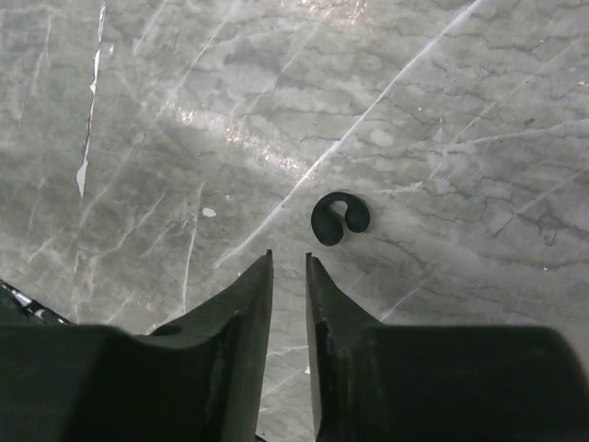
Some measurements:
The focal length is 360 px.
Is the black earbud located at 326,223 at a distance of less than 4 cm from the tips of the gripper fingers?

yes

